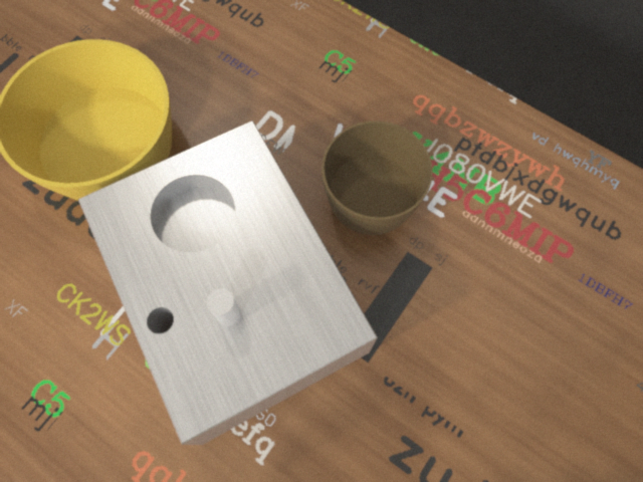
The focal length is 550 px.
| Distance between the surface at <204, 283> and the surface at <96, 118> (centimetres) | 14 |
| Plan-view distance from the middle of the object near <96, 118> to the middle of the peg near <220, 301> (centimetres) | 14 |
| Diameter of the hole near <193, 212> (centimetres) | 4 |
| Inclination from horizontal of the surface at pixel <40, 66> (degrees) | 82 |
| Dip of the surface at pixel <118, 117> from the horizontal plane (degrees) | 0 |
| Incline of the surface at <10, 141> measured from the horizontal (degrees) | 80 |
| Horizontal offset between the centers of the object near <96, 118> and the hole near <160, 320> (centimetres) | 12 |
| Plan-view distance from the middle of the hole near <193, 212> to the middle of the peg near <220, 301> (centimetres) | 5 |
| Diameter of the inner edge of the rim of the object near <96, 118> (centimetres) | 8 |
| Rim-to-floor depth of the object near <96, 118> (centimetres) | 3 |
